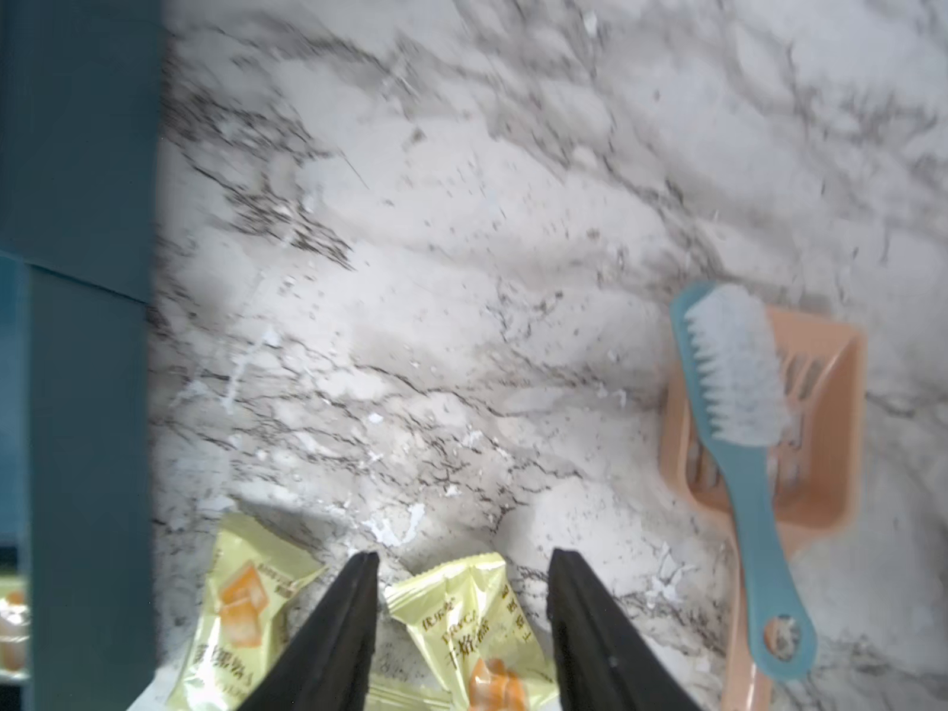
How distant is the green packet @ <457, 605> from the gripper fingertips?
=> 3.1 in
